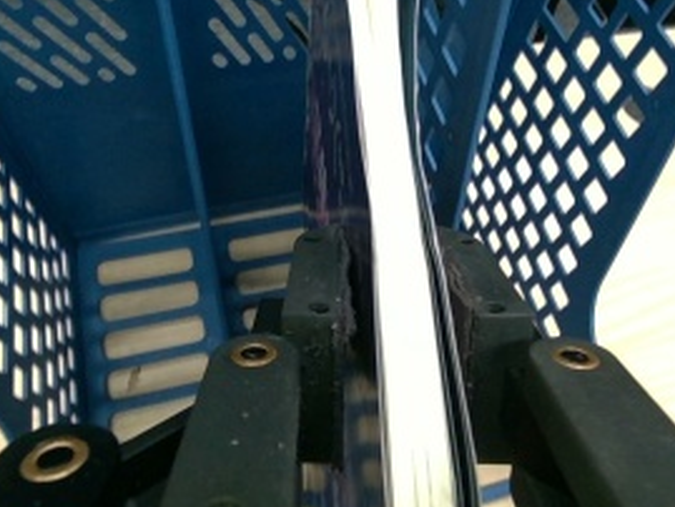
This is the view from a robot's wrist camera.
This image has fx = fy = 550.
### Check which of the spot at pixel x=252, y=375 and the spot at pixel x=284, y=43 is farther from the camera. Use a full sentence.
Of the two, the spot at pixel x=252, y=375 and the spot at pixel x=284, y=43, the farther is the spot at pixel x=284, y=43.

### What's the distance to the spot at pixel x=638, y=355 from the camera position? Use a full sentence.
In this image, the depth of the spot at pixel x=638, y=355 is roughly 14.1 in.

### Distance between the spot at pixel x=287, y=38 and the spot at pixel x=470, y=279 please
Use a full sentence.
A straight line from the spot at pixel x=287, y=38 to the spot at pixel x=470, y=279 would be 7.7 in long.

### Checking: how far is the spot at pixel x=26, y=207 from my camera right now? Use a full sentence.
The camera's distance to the spot at pixel x=26, y=207 comes out to 10.3 in.

### please estimate depth for the spot at pixel x=287, y=38
Use a full sentence.
The camera depth at the spot at pixel x=287, y=38 is 9.7 in.

### The spot at pixel x=638, y=355 from the spot at pixel x=284, y=43, distance? Use a full sentence.
The direct distance between the spot at pixel x=638, y=355 and the spot at pixel x=284, y=43 works out to 11.7 in.

